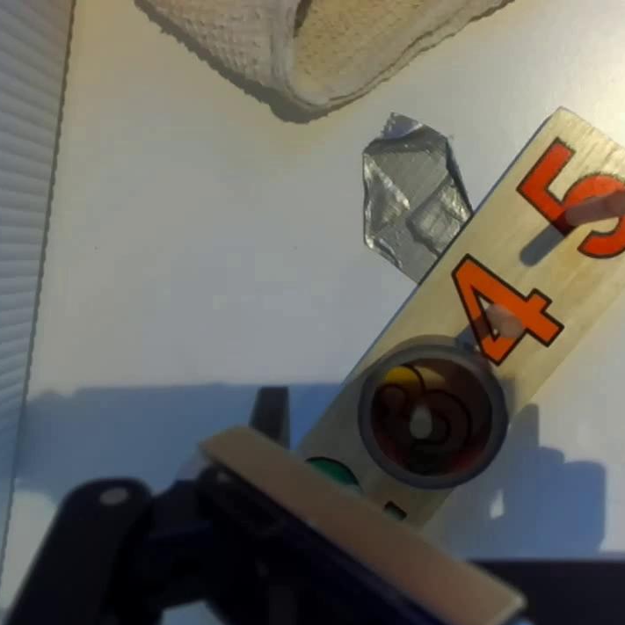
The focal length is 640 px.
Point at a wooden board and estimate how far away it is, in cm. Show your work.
Location: (568, 273)
Opposite edges: (428, 274), (553, 370)
Span in the image = √((553 − 428)² + (370 − 274)²) = 158 px
Real span ≈ 5.4 cm
Distance = focal length × real span ÷ span in the image = 640 × 5.4 ÷ 158 = 21.9 cm
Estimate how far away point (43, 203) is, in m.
0.245
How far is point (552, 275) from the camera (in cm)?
21.9
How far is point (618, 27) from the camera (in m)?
0.219
